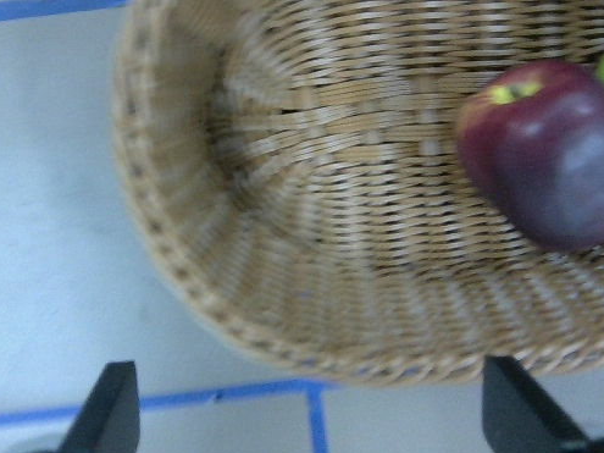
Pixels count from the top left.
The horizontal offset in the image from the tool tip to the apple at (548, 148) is 106 mm right.
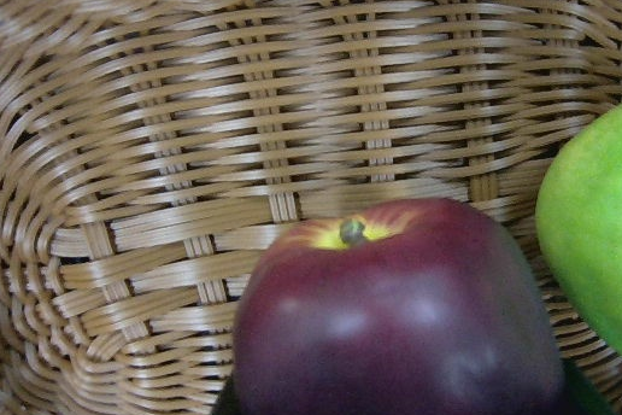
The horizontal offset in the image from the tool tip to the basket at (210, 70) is 59 mm left.
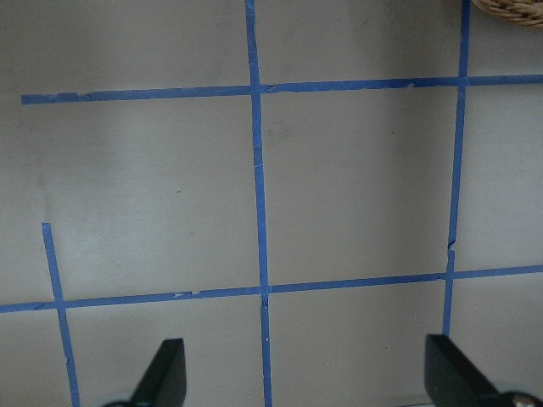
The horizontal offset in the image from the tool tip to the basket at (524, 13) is 219 mm right.
